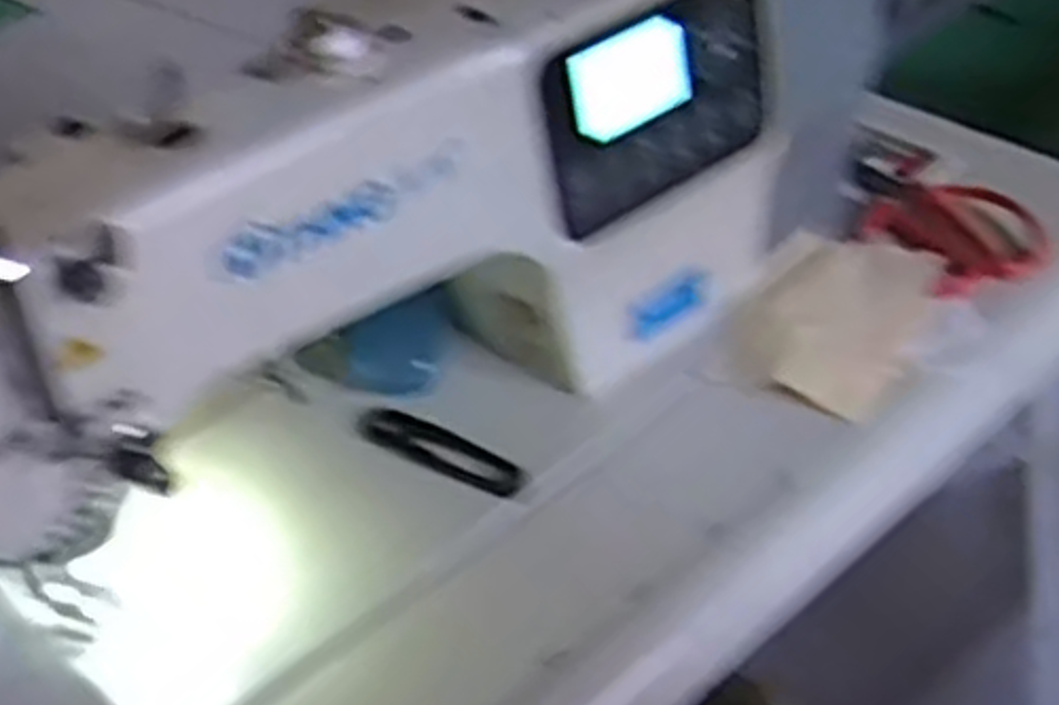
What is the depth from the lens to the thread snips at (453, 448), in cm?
67.9
